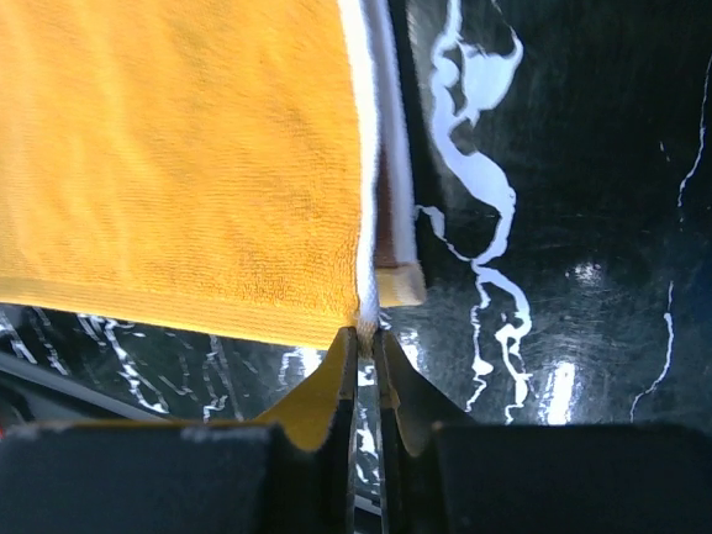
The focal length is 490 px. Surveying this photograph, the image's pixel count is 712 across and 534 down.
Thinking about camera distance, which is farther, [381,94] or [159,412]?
[159,412]

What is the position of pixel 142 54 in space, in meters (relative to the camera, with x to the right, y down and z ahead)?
(-0.072, -0.072, 0.166)

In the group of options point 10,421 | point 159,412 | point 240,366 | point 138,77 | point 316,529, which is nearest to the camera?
point 316,529

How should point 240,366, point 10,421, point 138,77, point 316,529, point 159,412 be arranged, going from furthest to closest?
point 10,421
point 159,412
point 240,366
point 138,77
point 316,529

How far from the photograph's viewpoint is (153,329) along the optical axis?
0.849 feet

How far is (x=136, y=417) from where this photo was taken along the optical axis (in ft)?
1.06

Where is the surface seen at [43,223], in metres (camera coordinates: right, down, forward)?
(-0.144, -0.020, 0.226)

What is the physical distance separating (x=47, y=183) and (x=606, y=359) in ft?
0.76

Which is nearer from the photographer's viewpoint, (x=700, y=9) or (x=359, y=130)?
(x=700, y=9)

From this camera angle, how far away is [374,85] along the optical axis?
0.436ft

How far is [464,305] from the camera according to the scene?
0.16 meters

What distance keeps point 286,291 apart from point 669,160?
0.12 metres

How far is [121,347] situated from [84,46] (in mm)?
171

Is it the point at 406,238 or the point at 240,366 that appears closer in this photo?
the point at 406,238

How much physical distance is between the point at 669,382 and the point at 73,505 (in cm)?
16.1

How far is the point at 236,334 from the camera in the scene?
19.8 cm

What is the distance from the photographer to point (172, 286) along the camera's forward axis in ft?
0.67

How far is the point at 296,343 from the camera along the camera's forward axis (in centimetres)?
18.4

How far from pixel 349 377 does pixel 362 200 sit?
0.205 feet

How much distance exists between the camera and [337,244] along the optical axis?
0.16 metres

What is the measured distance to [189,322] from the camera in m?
0.21

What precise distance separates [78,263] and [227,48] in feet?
0.44

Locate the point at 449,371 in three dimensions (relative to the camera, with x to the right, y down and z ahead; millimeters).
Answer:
(35, 39, 180)
